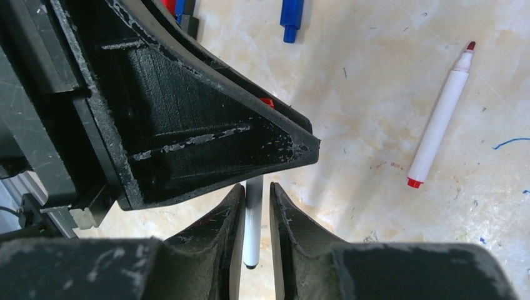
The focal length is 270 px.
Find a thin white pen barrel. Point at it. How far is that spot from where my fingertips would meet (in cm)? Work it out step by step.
Where the fingertips would meet: at (257, 189), depth ~ 14.9 cm
Thin white pen barrel: at (457, 78), depth ~ 15.2 cm
Forward = object depth - fingertip depth = 15.2 - 14.9 = 0.3 cm
Right of the fingertips ~ 11.3 cm
Down from the fingertips ~ -6.2 cm
Total distance = sqrt(forward**2 + right**2 + down**2) = sqrt(0.3**2 + 11.3**2 + (-6.2)**2) = 12.9 cm
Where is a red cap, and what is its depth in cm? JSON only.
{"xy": [414, 184], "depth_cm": 16.5}
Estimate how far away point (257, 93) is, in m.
0.13
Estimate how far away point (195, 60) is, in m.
0.10
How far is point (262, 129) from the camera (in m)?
0.11
